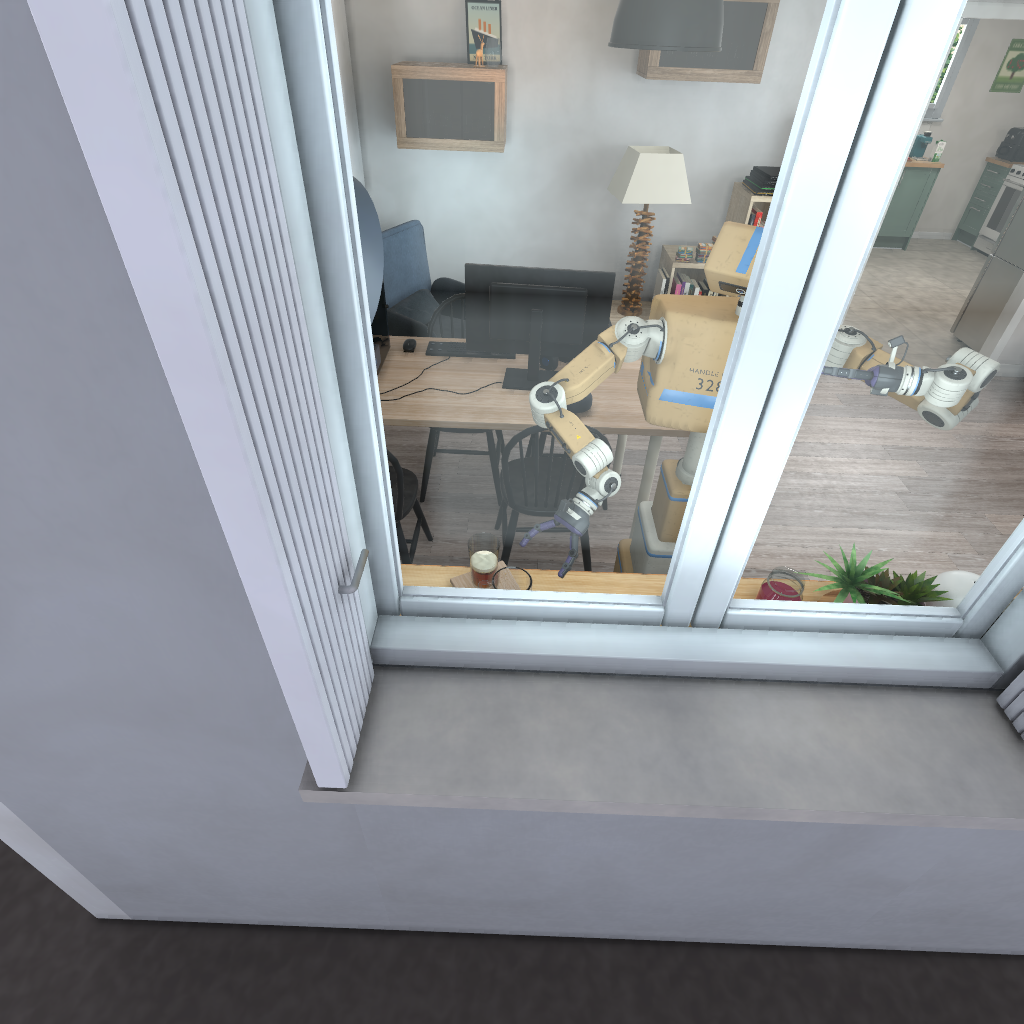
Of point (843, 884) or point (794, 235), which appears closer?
point (794, 235)

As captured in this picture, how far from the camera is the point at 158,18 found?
1.275 feet

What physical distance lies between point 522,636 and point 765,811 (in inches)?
19.19

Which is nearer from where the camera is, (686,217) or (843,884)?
(843,884)

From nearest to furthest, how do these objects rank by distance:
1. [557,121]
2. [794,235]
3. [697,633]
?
1. [794,235]
2. [697,633]
3. [557,121]

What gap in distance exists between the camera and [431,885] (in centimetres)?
146.6

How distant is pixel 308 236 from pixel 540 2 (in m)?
3.551

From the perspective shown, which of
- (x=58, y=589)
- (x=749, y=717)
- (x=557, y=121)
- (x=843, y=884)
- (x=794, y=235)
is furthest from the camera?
(x=557, y=121)

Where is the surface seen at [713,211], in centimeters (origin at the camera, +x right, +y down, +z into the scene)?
(130.9, -195.3, 388.6)

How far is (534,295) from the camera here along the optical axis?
2.442 meters

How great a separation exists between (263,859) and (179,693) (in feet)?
2.201

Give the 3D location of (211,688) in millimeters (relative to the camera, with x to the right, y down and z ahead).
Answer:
(-477, 280, 950)

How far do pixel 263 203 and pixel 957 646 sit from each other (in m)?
1.346

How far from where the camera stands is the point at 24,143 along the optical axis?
47.4cm

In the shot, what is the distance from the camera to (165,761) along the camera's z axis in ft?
3.625

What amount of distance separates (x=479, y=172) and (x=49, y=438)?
147.92 inches

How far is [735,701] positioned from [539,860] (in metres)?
0.616

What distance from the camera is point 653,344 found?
1.552 metres

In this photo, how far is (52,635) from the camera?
87.4cm

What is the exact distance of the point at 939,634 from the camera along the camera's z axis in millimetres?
1160

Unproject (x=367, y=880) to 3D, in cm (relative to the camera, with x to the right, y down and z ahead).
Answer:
(-35.2, 89.7, 145.6)

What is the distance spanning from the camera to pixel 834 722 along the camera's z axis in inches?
42.16

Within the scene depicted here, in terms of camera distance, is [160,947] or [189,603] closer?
[189,603]
